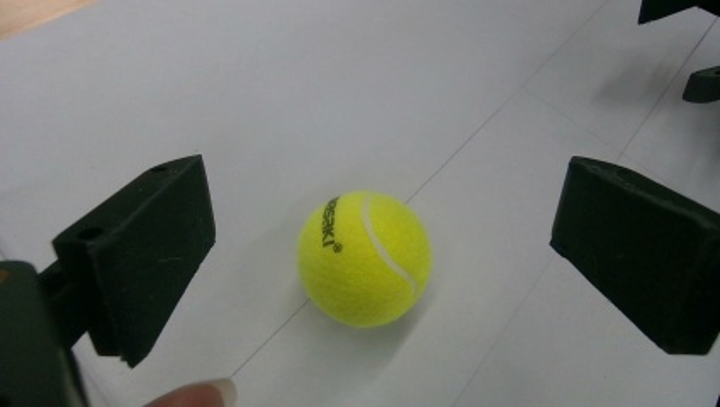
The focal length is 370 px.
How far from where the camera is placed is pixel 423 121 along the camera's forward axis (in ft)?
0.914

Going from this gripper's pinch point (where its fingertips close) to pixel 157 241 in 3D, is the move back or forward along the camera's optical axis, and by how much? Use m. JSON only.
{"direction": "back", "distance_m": 0.037}

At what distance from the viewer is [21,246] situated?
202 millimetres

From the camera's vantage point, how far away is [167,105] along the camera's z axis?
25.8 cm

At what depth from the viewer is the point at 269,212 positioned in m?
0.228

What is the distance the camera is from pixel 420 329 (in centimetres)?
20.5

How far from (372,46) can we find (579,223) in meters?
0.269

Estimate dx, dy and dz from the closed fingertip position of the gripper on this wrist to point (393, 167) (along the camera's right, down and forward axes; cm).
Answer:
(1.8, -2.1, 14.8)

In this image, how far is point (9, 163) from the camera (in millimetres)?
225

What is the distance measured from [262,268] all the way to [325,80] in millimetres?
155

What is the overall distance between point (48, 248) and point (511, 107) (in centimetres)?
32.6

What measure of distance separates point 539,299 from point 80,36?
0.378 meters

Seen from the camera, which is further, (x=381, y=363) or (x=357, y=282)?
(x=381, y=363)

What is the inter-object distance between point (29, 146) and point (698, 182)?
473 mm

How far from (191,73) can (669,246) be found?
0.974 ft

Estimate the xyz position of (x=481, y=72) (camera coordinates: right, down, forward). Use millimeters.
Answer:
(103, -112, 312)

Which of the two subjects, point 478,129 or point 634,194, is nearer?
point 634,194

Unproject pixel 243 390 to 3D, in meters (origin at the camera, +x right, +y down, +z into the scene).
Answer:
(-0.057, 0.092, 0.181)

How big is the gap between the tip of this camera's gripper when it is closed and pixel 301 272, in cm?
8.0

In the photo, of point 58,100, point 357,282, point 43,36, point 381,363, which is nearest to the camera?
point 357,282

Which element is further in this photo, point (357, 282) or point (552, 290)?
point (552, 290)

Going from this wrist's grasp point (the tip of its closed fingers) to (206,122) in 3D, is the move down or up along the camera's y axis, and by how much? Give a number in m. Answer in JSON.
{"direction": "up", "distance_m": 0.051}

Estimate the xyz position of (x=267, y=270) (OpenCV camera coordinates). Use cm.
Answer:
(-5.3, 3.8, 21.1)

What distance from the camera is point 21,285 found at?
0.186 ft

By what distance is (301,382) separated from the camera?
18.5 centimetres

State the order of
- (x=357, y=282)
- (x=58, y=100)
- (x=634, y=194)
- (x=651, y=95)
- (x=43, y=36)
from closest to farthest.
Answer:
(x=634, y=194), (x=357, y=282), (x=58, y=100), (x=43, y=36), (x=651, y=95)

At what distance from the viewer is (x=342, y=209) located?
16.8 cm
